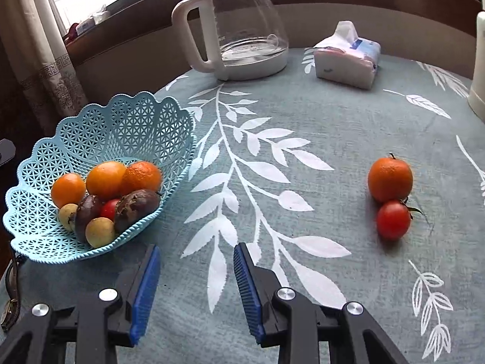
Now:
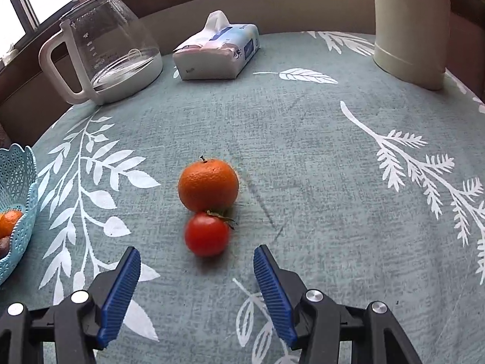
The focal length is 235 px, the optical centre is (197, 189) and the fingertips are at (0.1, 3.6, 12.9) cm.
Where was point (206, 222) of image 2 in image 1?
[401, 210]
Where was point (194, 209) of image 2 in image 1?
[383, 197]
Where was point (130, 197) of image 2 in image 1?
[305, 175]
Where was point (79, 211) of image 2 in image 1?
[237, 178]
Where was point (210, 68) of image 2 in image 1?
[350, 74]
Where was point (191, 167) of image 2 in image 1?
[383, 160]
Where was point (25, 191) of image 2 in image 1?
[149, 145]
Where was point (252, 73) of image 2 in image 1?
[382, 89]
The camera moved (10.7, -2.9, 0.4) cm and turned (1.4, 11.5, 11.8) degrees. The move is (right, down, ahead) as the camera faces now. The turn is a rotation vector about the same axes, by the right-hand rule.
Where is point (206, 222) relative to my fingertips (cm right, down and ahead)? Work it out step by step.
Match in image 1: (401, 210)
Lens distortion: too large to triangulate
Depth by eye ≈ 13.4 cm
Right of the camera = (x - centre x) · depth / focal length = (206 - 197) · 13.4 / 235 = 0.5 cm
Down from the camera = (y - centre y) · depth / focal length = (222 - 189) · 13.4 / 235 = 1.9 cm
From the fingertips = (right, down, depth) - fingertips = (0.5, 1.9, 13.4) - (0.1, 3.6, 12.9) = (0.4, -1.7, 0.5) cm
Between the fingers? maybe
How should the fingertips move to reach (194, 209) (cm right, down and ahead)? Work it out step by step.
Match in image 1: (383, 197)
Lens distortion: too large to triangulate
Depth by eye ≈ 15.1 cm
Right of the camera = (x - centre x) · depth / focal length = (194 - 197) · 15.1 / 235 = -0.2 cm
Down from the camera = (y - centre y) · depth / focal length = (209 - 189) · 15.1 / 235 = 1.3 cm
From the fingertips = (right, down, depth) - fingertips = (-0.2, 1.3, 15.1) - (0.1, 3.6, 12.9) = (-0.3, -2.3, 2.2) cm
Between the fingers? no
